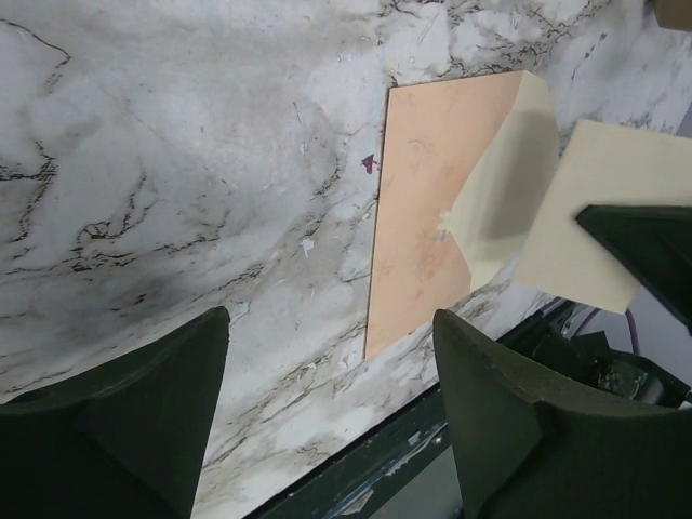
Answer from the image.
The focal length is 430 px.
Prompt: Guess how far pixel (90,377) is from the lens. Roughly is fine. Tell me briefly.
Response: About 3 inches from the camera.

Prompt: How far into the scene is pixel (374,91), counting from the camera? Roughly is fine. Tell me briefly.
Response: Approximately 7 inches.

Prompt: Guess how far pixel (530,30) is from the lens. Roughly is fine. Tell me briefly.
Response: The camera is 9 inches from pixel (530,30).

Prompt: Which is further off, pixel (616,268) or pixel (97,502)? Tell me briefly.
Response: Pixel (616,268), I'd say.

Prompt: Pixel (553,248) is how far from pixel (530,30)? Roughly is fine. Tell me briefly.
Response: That's roughly 5 inches.

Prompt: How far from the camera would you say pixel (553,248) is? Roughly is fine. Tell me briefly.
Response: I'd say 10 inches.

